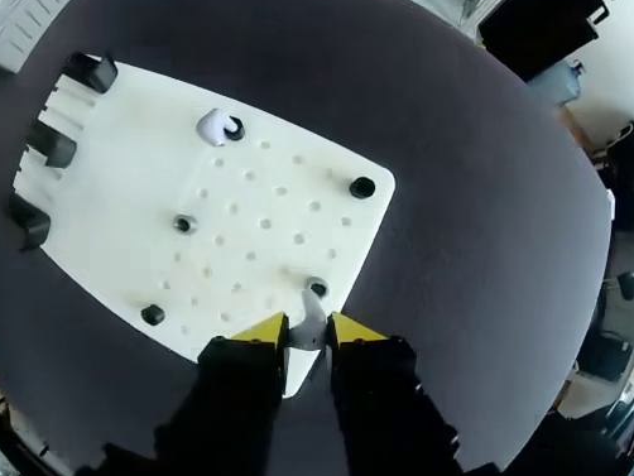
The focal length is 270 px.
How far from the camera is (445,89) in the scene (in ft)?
0.545

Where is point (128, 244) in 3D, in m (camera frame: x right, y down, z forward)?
(-0.117, 0.006, 0.136)

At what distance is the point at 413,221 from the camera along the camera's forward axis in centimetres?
16.3

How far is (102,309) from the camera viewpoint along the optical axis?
13.8 centimetres

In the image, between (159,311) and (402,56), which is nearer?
(159,311)

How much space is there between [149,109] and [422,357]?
25.3cm

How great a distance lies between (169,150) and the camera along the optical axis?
138 mm

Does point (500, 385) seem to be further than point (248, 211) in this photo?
Yes

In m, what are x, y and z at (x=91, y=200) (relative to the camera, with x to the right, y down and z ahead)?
(-0.152, -0.022, 0.131)

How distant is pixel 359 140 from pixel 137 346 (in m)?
0.204

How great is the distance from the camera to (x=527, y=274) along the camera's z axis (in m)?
0.180

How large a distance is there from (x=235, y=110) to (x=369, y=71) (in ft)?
0.316

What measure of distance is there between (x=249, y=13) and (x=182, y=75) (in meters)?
0.074

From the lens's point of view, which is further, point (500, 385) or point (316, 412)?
point (500, 385)

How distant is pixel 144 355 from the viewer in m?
0.143

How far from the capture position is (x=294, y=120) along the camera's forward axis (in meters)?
0.153

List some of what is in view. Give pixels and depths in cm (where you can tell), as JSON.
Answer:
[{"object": "white earbud", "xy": [312, 308]}, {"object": "board", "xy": [116, 164], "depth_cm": 13.3}]

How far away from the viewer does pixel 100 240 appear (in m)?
0.133
